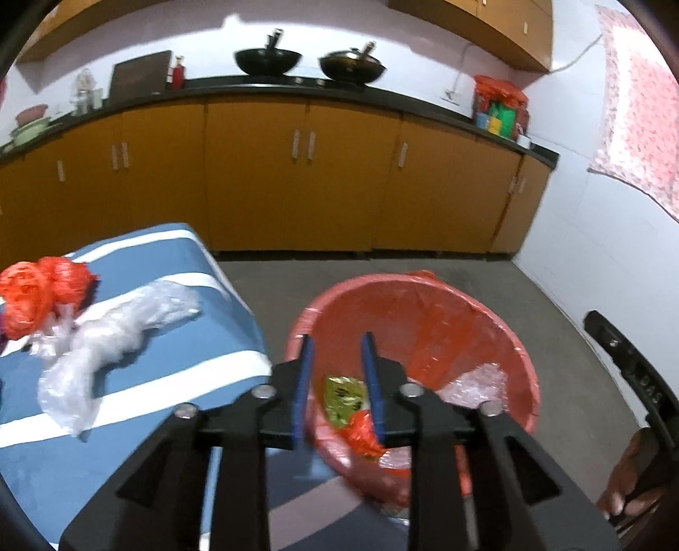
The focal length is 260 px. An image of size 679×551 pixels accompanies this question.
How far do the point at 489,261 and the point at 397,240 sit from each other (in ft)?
2.396

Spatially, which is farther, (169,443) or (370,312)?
(370,312)

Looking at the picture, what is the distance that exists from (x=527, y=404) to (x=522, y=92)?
2058mm

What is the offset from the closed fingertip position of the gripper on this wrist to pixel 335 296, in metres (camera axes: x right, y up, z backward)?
(-0.005, 0.011, -0.160)

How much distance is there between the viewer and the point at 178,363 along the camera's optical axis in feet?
0.602

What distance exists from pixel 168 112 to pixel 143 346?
91.7cm

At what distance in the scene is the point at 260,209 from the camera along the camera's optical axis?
3.278 ft

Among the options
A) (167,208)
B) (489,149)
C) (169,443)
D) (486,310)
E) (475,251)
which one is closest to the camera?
(169,443)

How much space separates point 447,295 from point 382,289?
0.093 m

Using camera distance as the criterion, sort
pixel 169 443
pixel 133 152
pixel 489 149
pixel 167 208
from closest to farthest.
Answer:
pixel 169 443, pixel 133 152, pixel 167 208, pixel 489 149

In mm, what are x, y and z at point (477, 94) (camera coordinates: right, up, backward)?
(915, 1198, -1243)

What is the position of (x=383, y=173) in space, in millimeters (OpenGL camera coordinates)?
(182, 420, -1016)

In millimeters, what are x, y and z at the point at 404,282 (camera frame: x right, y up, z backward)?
(86, -9, -339)

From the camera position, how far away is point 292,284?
106.7cm

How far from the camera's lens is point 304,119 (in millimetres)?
820

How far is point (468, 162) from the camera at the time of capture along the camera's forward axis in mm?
1045

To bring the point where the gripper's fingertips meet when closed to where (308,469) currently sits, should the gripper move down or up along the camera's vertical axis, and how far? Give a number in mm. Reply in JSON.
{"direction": "down", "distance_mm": 96}

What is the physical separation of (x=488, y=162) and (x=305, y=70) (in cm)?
107.5

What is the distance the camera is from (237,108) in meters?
0.734

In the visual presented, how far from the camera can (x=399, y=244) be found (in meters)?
1.267

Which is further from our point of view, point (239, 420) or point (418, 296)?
point (418, 296)

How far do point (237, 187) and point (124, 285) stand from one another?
2.550 ft

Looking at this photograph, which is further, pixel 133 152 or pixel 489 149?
pixel 489 149

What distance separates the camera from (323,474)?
139 mm

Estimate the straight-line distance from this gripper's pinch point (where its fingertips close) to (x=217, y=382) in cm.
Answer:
12.0

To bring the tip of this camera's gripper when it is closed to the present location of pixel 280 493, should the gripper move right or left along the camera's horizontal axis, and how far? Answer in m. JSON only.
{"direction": "left", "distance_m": 0.038}

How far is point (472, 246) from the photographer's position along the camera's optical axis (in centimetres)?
137.1
